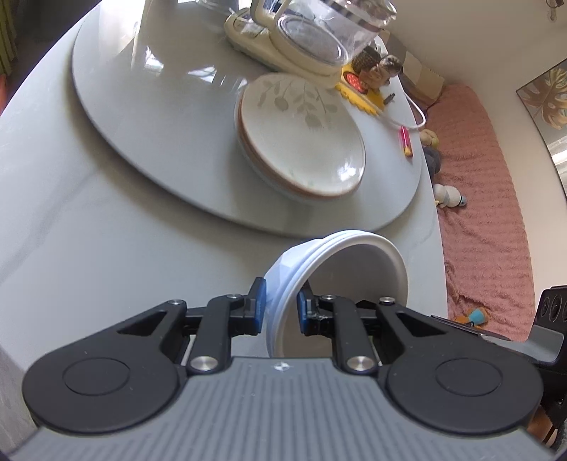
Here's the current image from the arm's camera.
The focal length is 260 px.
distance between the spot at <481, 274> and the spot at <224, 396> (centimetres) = 156.0
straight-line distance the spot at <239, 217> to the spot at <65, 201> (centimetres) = 20.3
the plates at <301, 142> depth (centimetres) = 35.3
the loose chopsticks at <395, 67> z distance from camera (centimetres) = Not visible.
